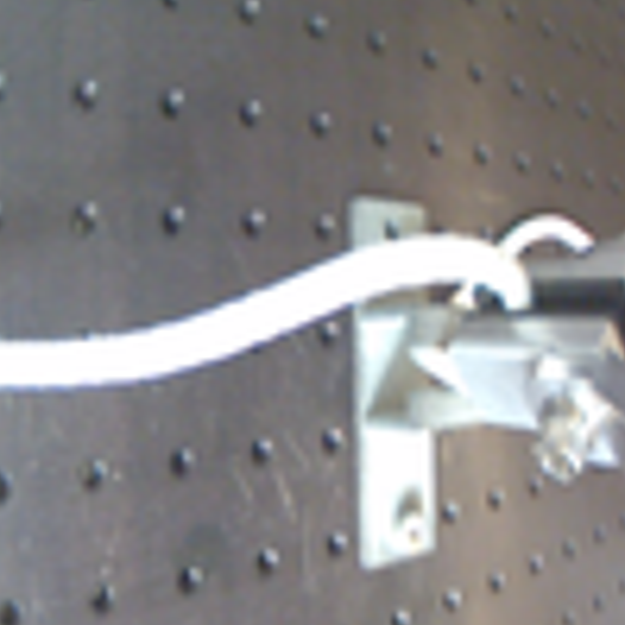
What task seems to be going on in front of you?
Routing a white cable through a holder
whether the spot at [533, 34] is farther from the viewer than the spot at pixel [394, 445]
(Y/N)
Y
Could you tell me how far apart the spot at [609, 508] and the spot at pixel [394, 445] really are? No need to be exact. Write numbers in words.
Fourteen centimetres
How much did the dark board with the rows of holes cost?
I can't tell its price from a photo.
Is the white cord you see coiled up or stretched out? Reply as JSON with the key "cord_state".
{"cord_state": "stretched out"}
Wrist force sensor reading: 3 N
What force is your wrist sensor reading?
3 N
